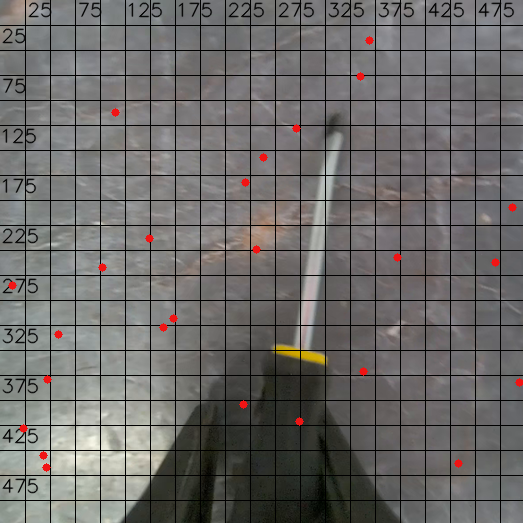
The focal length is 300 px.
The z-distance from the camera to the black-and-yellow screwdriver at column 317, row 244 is 0.101 m.
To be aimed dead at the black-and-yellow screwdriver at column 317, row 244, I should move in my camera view up.
